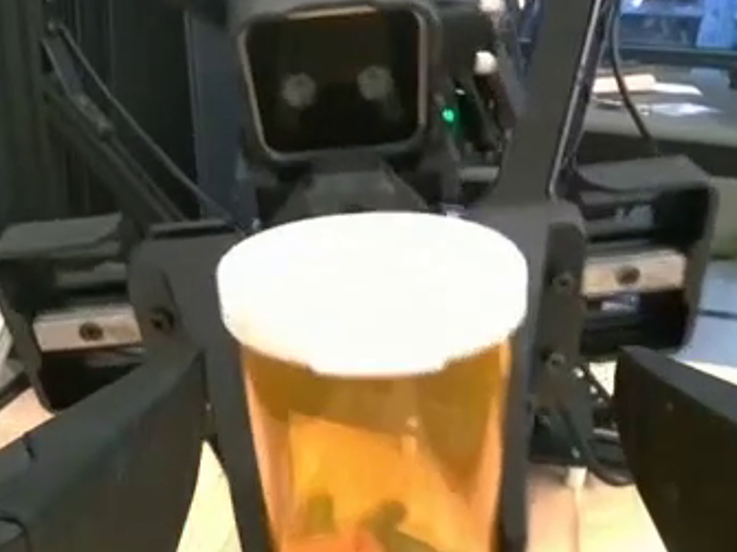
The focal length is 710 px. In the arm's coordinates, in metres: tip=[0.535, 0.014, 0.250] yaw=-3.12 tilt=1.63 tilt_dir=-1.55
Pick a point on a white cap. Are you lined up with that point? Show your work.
White cap: pixel (364, 293)
Going straight down, the gripper lands at: (424, 370)
Offset right in the image ≈ -0.010 m
Offset up in the image ≈ -0.005 m (as if seen from straight overhead; perspective puts the point's pixel above the landing spot)
Image right, in the arm's axes = (cos(yaw), sin(yaw)) = (cos(-3.12), sin(-3.12)) = (-1.000, -0.022)
Image up, in the arm's axes = (-sin(yaw), cos(yaw)) = (0.022, -1.000)
Move = offset right * image right + offset up * image up = -0.010 * (-1.000, -0.022) + (-0.005) * (0.022, -1.000) = (0.010, 0.005) m
Goal = tip + move = (0.535, 0.014) + (0.010, 0.005) = (0.545, 0.019) m
Length of the move = sqrt(0.010^2 + 0.005^2) = 0.011 m
Lined up (within 0.02 m)? 0.011 < 0.02, so yes
